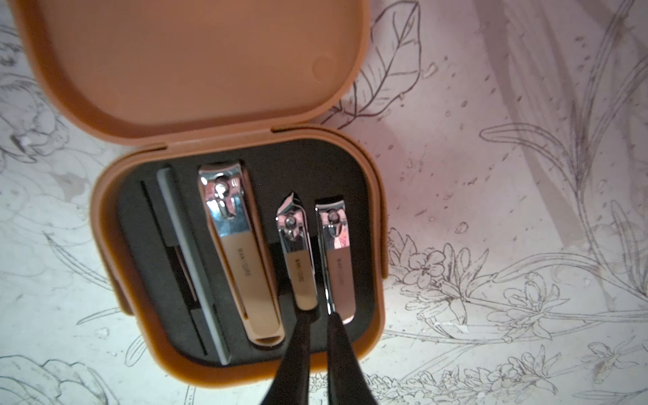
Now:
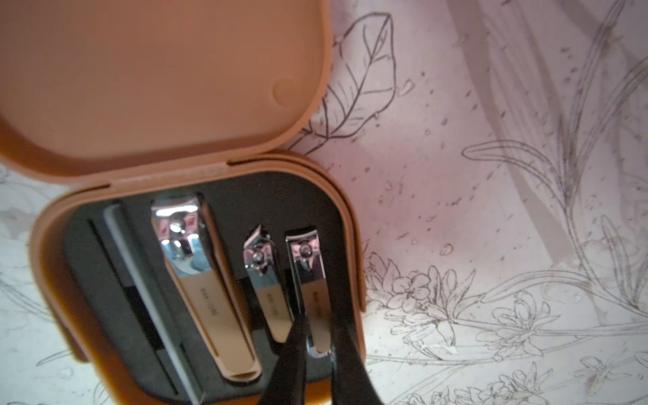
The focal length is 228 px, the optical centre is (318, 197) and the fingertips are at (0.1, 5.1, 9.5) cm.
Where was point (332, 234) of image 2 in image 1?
[359, 204]
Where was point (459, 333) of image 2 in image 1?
[471, 312]
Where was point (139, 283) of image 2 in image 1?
[182, 242]
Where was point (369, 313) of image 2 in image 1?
[386, 287]
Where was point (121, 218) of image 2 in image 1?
[170, 180]
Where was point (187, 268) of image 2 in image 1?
[227, 228]
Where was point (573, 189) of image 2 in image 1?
[584, 173]
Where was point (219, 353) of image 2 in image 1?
[249, 315]
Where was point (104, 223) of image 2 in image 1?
[156, 184]
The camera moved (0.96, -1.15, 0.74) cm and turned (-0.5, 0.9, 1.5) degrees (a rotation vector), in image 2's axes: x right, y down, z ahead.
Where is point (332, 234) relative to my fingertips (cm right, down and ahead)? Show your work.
Match in image 1: (359, 204)
Lens distortion: small
With the camera's turn undone = (359, 204) rotated by (0.5, -0.9, -1.5) degrees = (355, 201)
Shift in y = 201 − 234 = -33 px
Pixels from centre = 201 − 197 = 4 px
Depth = (focal length × move down − pixels from centre × move ahead) / shift = (228 × (-1.15) − 4 × 0.74) / (-33) = (-262.2 − 2.96) / (-33) = -265.16 / (-33) = 8.0 cm
Right of the camera = (x − centre x) × depth / focal length = (332 − 318) × 8.0 / 228 = 0.5 cm
Down from the camera = (y − centre y) × depth / focal length = (234 − 197) × 8.0 / 228 = 1.3 cm
From the fingertips = (right, down, depth) − fingertips = (0.5, 1.3, 8.0) − (0.1, 5.1, 9.5) = (0.4, -3.8, -1.5) cm
If I closed now, would that point be between the fingertips? no
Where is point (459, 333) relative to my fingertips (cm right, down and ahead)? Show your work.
Match in image 1: (471, 312)
Lens distortion: small
With the camera's turn undone = (471, 312) rotated by (0.5, -0.9, -1.5) degrees = (468, 304)
Shift in y = 304 − 333 = -29 px
Pixels from centre = 304 − 197 = 107 px
Depth = (focal length × move down − pixels from centre × move ahead) / shift = (228 × (-1.15) − 107 × 0.74) / (-29) = (-262.2 − 79.18) / (-29) = -341.38 / (-29) = 11.8 cm
Right of the camera ≈ 7.3 cm
Down from the camera ≈ 6.6 cm
From the fingertips = (right, down, depth) − fingertips = (7.3, 6.6, 11.8) − (0.1, 5.1, 9.5) = (7.2, 1.5, 2.3) cm
If I closed now, would that point be between the fingertips? no
